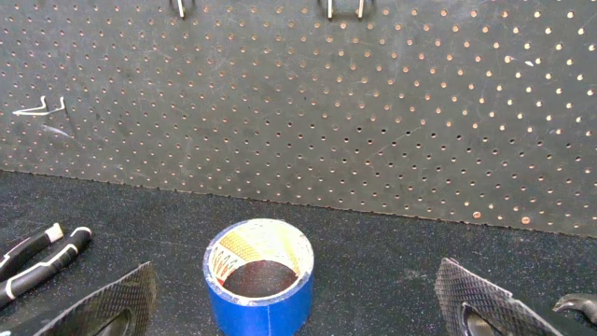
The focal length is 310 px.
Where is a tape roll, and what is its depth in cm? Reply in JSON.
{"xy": [259, 241], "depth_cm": 28.0}
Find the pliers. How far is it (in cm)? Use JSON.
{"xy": [21, 281], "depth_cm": 26.5}
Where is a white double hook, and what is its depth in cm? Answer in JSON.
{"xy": [30, 111], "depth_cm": 40.9}
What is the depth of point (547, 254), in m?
0.30
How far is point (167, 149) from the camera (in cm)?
38.8
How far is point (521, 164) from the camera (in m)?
0.31
